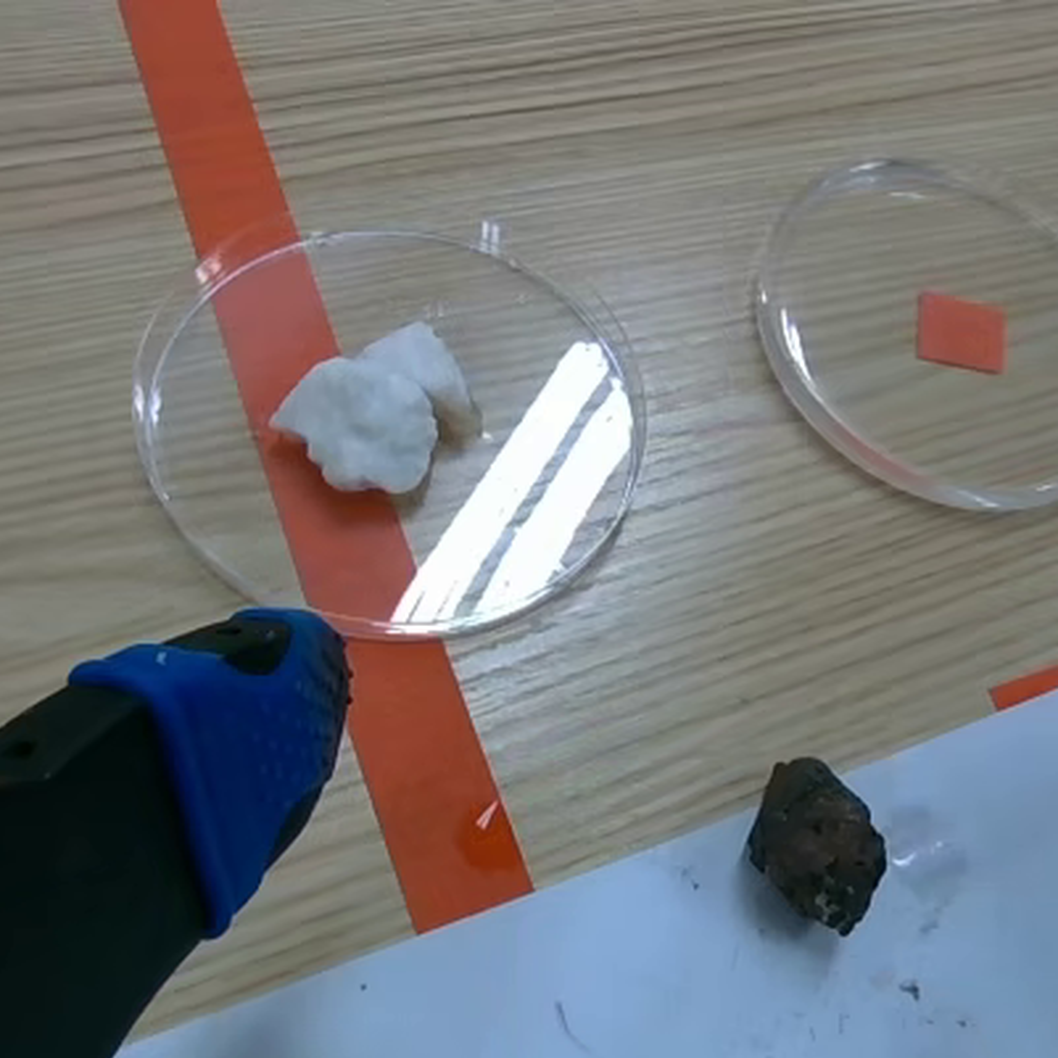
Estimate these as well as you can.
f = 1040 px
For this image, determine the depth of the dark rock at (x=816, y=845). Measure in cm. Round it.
17 cm

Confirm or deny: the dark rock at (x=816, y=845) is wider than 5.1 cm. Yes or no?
no

